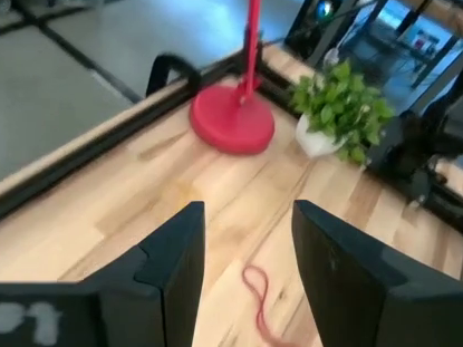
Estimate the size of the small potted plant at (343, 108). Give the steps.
Physical size ~ 14.5 cm
Edge pixels: (304, 150), (365, 86)
Size in pixels = sqrt((365 - 304)**2 + (150 - 86)**2) = 88 px
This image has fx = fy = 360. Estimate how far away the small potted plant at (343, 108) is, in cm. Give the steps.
Depth = focal length * physical size / size in pixels = 360 * 14.5 / 88 = 59.3 cm
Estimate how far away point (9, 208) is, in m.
0.408
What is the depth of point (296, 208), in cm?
10.5
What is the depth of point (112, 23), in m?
2.251
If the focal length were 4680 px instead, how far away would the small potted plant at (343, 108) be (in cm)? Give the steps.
Depth = focal length * physical size / size in pixels = 4680 * 14.5 / 88 = 771.1 cm
